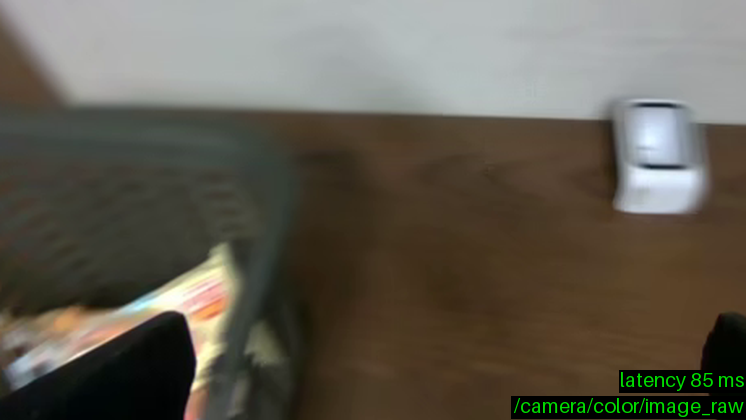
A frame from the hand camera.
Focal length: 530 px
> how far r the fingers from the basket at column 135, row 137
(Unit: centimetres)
36.7 cm
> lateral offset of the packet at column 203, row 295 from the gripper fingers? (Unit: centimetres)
21.3 cm left
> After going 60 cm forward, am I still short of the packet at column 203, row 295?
No
